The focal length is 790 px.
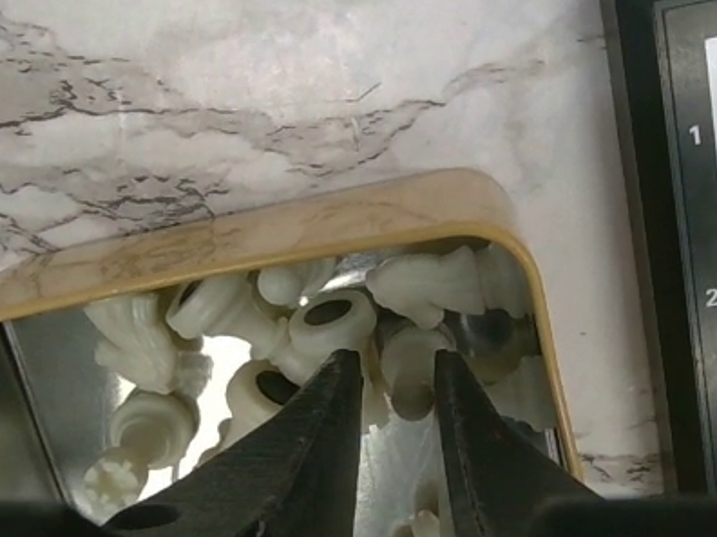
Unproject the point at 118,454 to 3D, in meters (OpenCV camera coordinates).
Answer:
(-0.047, 0.037, 0.159)

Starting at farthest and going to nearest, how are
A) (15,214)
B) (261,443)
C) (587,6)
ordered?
(15,214), (587,6), (261,443)

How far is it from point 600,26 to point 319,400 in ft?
0.302

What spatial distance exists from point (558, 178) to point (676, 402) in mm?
52

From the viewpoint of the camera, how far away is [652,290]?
14.9cm

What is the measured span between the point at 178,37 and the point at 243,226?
1.66 inches

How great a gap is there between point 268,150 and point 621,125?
0.235 ft

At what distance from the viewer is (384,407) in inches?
6.53

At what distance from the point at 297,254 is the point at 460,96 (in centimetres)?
5.8

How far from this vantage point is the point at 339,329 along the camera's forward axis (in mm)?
155

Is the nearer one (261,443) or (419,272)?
(261,443)

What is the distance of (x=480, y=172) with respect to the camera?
0.519 ft

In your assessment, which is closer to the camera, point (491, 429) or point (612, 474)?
point (491, 429)

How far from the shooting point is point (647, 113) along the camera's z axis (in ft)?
0.455

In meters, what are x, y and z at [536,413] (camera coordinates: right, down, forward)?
(0.037, 0.030, 0.157)

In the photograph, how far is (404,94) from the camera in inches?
6.23

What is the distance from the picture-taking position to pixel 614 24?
5.41 inches

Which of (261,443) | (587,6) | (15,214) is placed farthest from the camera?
(15,214)

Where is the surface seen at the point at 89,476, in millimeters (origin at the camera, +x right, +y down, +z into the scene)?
(-52, 40, 158)

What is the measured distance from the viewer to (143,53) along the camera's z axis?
162mm

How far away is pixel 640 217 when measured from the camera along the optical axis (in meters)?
0.147

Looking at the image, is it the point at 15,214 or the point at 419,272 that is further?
the point at 15,214
